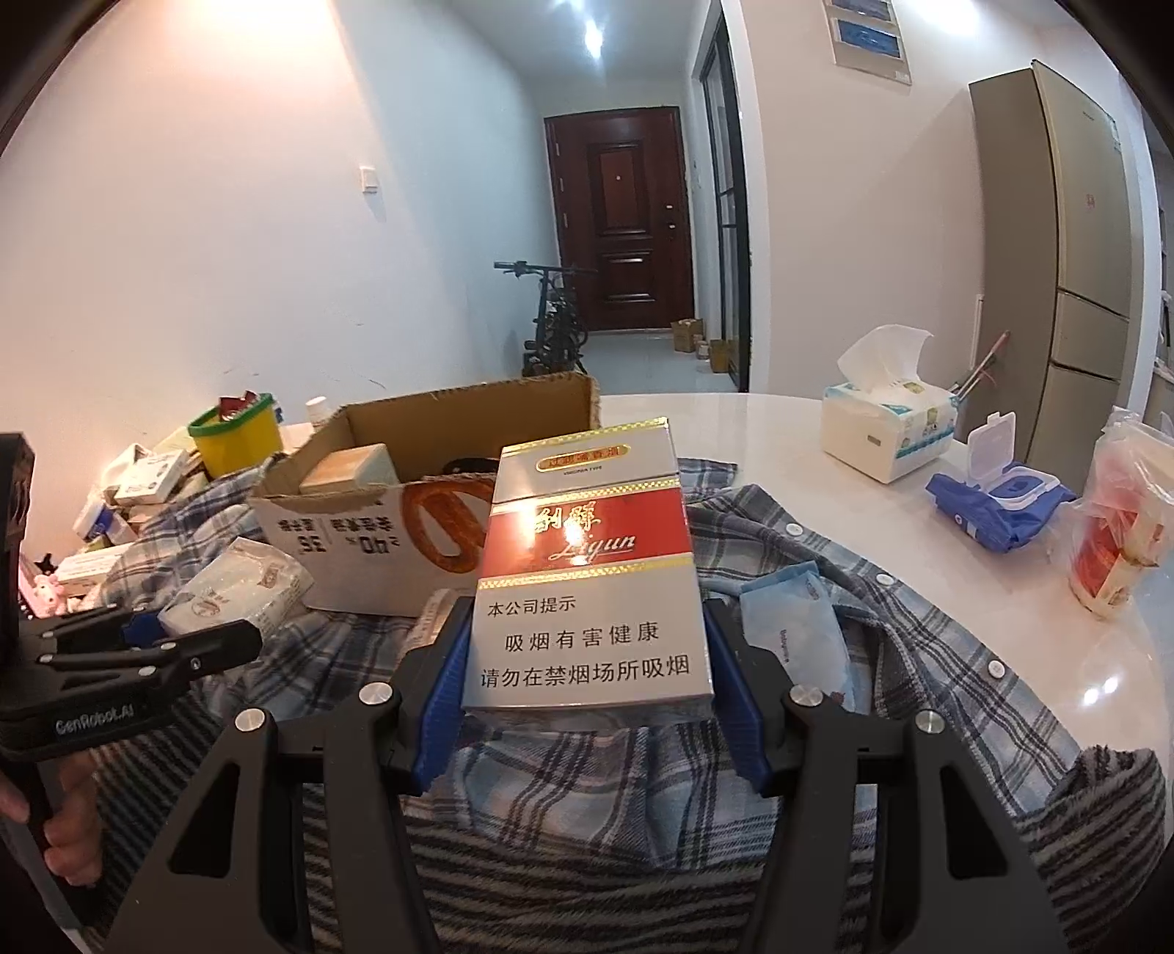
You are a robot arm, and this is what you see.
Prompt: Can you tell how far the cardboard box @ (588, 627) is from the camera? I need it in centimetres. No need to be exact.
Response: The cardboard box @ (588, 627) sits about 10 cm away.

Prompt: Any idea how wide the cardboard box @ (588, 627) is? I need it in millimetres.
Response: Maybe 54 mm.

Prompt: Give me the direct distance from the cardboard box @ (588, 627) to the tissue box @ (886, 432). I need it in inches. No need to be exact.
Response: Roughly 14 in.

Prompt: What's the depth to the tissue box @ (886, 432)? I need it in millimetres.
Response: Looks like 317 mm.

